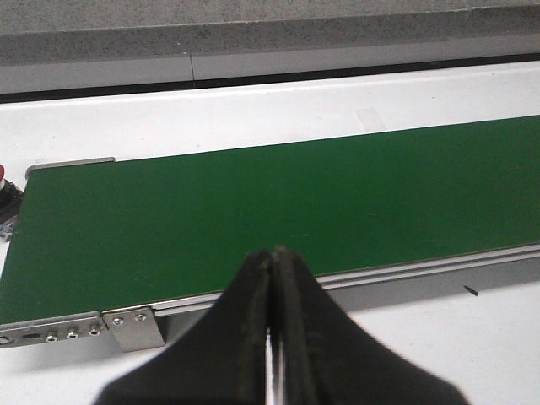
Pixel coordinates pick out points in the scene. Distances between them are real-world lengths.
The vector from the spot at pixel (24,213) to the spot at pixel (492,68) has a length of 0.643 m.
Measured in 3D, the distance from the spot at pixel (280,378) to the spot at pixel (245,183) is 0.288 m.
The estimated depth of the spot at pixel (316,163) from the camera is 0.395 m.
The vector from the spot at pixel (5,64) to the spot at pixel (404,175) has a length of 0.488 m.
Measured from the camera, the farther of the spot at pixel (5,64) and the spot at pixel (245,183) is the spot at pixel (5,64).
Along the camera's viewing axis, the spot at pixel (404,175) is 0.386 m out.
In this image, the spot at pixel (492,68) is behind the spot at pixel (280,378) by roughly 0.540 m.
